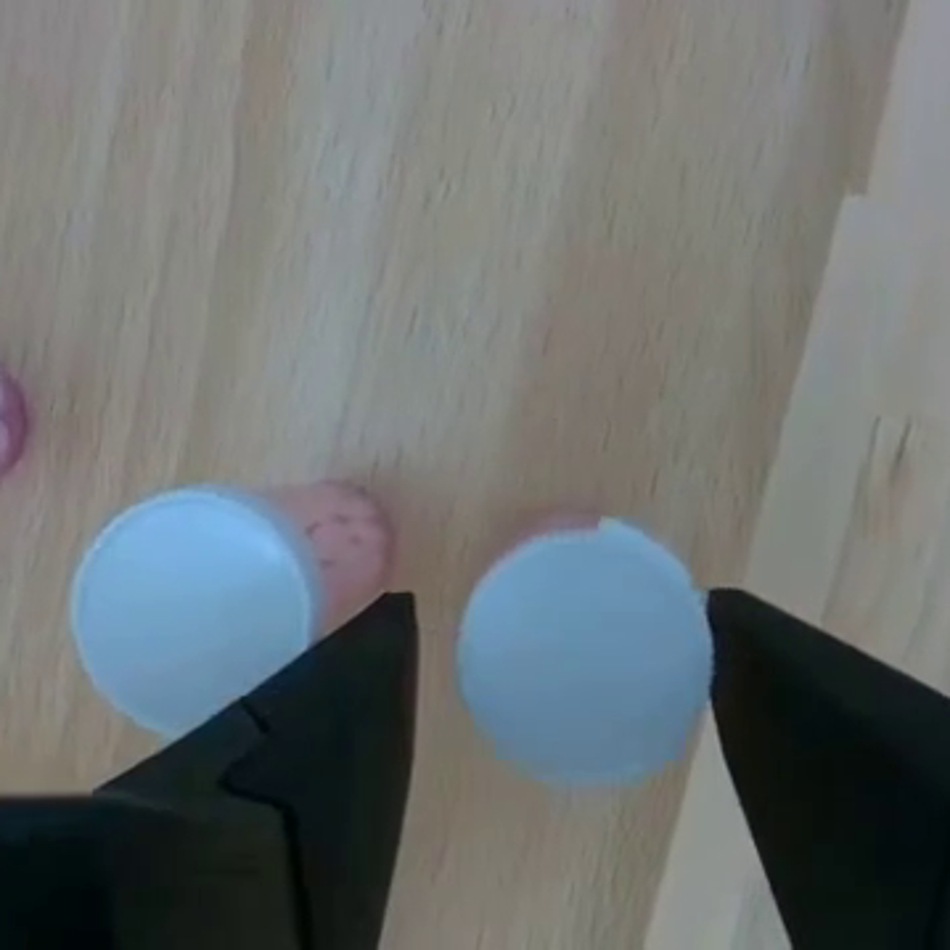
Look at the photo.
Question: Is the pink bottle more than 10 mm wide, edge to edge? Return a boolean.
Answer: True

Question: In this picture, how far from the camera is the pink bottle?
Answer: Maybe 86 mm.

